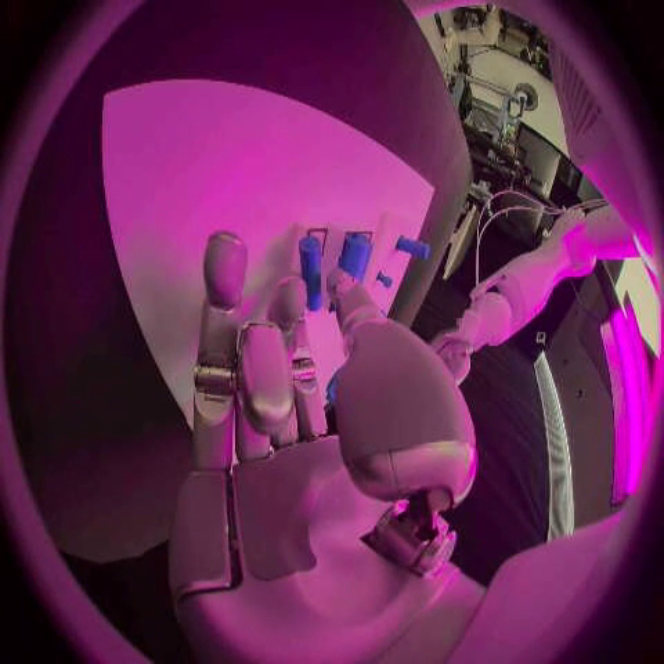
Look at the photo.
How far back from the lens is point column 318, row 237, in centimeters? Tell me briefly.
The estimated depth of point column 318, row 237 from the camera is 13.3 cm.
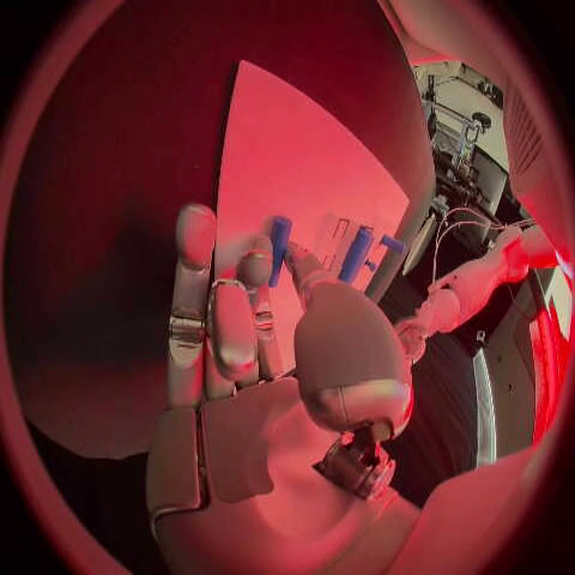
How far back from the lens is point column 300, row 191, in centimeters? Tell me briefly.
The estimated depth of point column 300, row 191 from the camera is 12.1 cm.
